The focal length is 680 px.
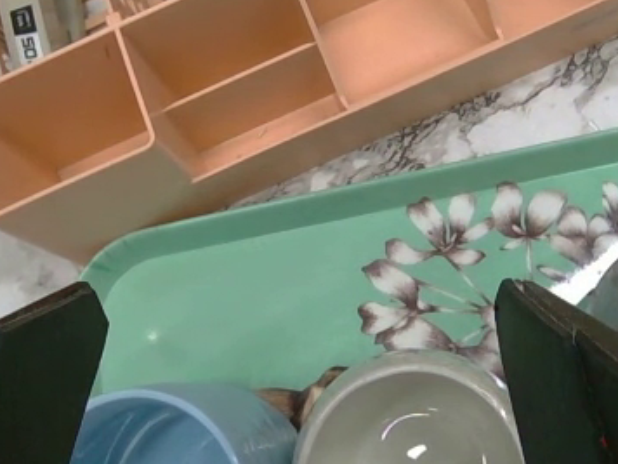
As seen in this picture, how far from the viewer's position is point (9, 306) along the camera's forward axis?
1.213 ft

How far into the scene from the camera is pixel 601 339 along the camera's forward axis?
0.340 feet

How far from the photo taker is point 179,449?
324 mm

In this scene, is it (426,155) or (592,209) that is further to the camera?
(426,155)

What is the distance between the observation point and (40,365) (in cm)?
12.0

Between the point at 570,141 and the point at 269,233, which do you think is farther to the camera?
the point at 269,233

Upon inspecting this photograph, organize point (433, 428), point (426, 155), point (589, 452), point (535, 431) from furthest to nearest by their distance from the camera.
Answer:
point (426, 155) > point (433, 428) > point (535, 431) > point (589, 452)

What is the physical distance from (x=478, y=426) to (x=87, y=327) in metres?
0.183

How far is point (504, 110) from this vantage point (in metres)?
0.346

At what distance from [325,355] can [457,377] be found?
0.336 feet

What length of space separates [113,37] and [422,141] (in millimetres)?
158

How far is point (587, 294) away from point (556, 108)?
97mm

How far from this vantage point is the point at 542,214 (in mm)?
323

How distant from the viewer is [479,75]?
1.086ft

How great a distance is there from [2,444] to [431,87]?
0.861ft

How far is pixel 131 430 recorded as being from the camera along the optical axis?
12.35 inches

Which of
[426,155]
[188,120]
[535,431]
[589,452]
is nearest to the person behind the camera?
[589,452]

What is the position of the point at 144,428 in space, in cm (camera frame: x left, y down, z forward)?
(7.5, 9.0, 31.9)

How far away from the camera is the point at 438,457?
0.295 m

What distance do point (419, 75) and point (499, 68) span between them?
0.046 meters

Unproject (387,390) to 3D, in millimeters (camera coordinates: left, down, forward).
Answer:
(-30, 59, 256)

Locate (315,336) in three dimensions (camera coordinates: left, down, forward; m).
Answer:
(-0.003, 0.050, 0.329)

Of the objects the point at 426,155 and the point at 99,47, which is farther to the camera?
the point at 426,155
